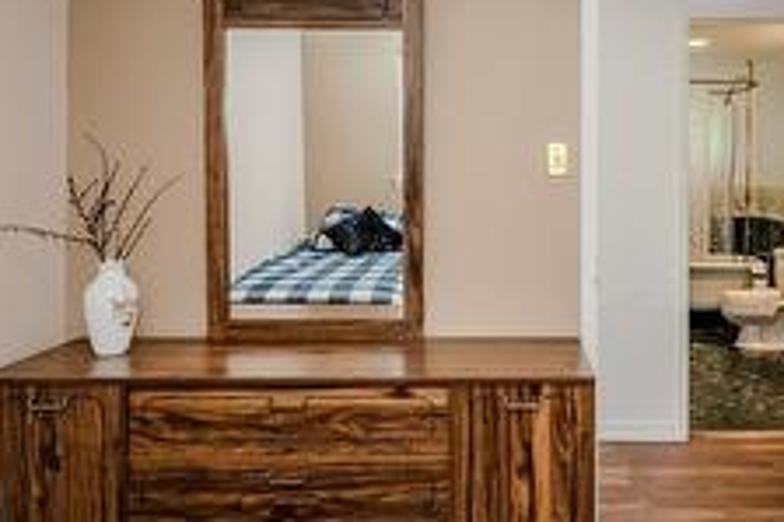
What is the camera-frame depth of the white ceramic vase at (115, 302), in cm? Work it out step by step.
Edge pixels: (111, 258), (111, 357)
True span parallel to the image plane ~ 31.8 cm
Span in pixels = 357 - 258 = 99 px
Focal length ~ 900 px
Distance = focal length * true span / span in pixels = 900 * 31.8 / 99 = 289.1 cm
